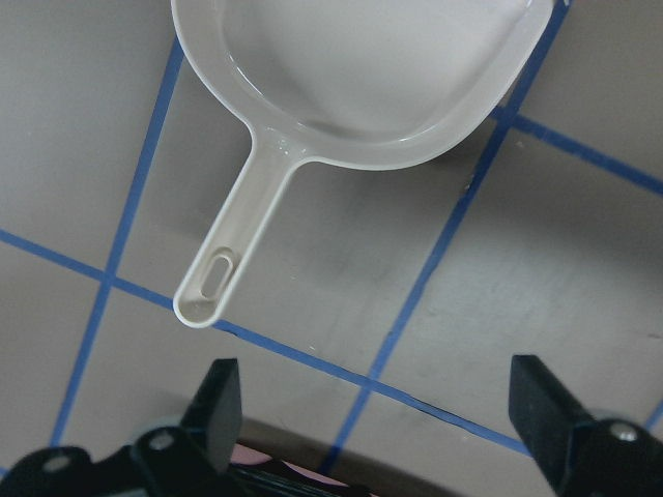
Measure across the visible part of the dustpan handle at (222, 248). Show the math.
True span ≈ 13.1 cm
Endpoints: (183, 322), (284, 137)
Apparent span = sqrt((284 - 183)^2 + (322 - 137)^2) = 211 px
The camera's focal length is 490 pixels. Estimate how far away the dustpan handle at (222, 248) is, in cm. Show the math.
Distance from the camera = focal length * true span / apparent span = 490 * 13.1 / 211 = 30.4 cm
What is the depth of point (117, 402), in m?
0.425
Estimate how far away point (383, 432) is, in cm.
42.5
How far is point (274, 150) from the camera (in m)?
0.307
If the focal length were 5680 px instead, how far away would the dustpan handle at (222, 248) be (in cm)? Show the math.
Distance from the camera = focal length * true span / apparent span = 5680 * 13.1 / 211 = 352.6 cm
